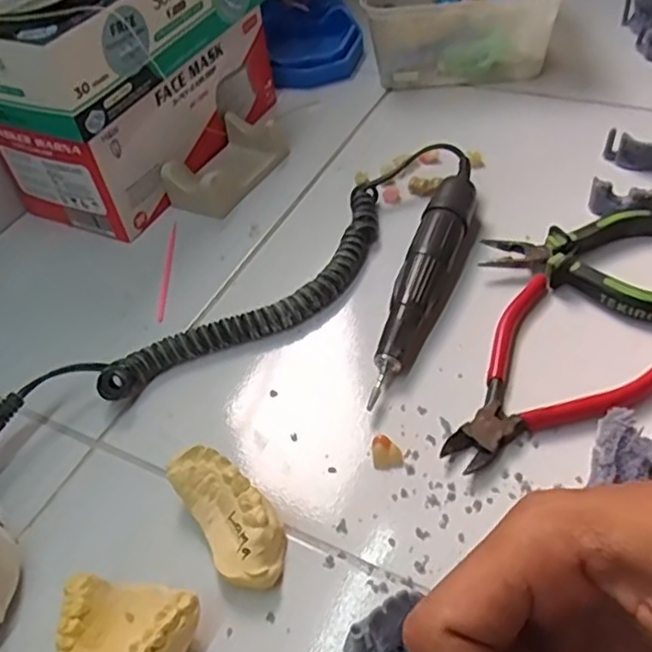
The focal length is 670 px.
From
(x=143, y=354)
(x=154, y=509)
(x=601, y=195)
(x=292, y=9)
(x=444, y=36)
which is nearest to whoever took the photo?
(x=154, y=509)

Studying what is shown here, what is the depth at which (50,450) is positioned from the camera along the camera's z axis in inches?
14.01

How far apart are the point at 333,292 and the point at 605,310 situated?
15.2 cm

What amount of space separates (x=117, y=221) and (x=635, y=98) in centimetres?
39.1

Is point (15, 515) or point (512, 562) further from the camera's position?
point (15, 515)

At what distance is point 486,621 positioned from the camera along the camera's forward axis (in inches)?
7.37

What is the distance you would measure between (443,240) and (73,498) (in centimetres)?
24.0

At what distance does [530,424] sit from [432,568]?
85mm

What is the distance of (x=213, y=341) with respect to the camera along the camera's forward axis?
0.381m

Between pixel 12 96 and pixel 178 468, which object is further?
pixel 12 96

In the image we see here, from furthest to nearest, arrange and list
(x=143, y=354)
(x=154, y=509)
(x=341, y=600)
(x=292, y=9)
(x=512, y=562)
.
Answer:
(x=292, y=9) → (x=143, y=354) → (x=154, y=509) → (x=341, y=600) → (x=512, y=562)

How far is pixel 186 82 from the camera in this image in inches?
17.77

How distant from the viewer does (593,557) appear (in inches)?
7.31

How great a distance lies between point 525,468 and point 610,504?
12.5cm

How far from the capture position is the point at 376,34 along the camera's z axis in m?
0.517

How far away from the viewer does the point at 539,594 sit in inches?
7.45

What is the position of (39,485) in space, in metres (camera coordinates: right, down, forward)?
(-0.144, 0.080, 0.343)

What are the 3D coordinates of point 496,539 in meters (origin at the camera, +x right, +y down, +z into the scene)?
(0.050, 0.062, 0.198)

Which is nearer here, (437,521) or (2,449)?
(437,521)

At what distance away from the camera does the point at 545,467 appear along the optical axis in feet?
1.028

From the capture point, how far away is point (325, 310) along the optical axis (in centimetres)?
39.6

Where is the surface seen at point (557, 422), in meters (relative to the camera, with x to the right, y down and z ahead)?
(0.111, 0.046, 0.324)

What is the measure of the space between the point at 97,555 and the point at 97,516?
2.0 centimetres
